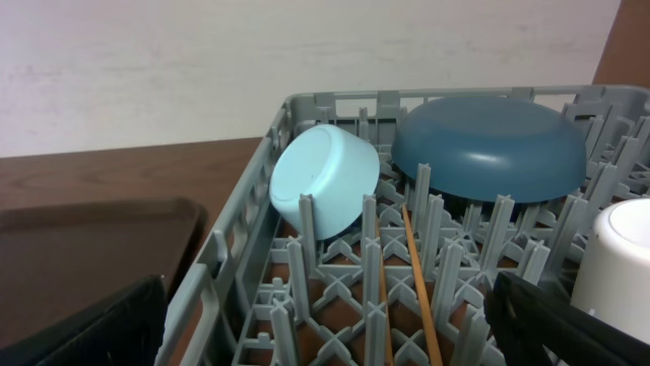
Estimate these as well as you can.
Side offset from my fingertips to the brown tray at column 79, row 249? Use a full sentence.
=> The left/right displacement of the brown tray relative to the tool tip is 0.274 metres left.
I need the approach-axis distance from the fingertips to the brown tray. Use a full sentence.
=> In the pointing direction, the distance still to close between the jaws and the brown tray is 0.229 metres.
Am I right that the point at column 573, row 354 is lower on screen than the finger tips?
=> Yes.
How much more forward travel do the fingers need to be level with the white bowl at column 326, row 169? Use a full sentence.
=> Measured along the approach axis, the fingertips are short of the white bowl at column 326, row 169 by 0.192 metres.
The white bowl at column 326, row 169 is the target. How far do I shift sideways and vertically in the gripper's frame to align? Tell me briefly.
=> Shift 0.003 metres right and 0.037 metres down.
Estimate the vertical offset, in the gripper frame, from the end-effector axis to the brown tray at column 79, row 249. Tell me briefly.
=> It's 0.151 metres down in the gripper's frame.
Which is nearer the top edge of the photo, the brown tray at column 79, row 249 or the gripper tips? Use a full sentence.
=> The brown tray at column 79, row 249 is closer to the top edge than the gripper tips.
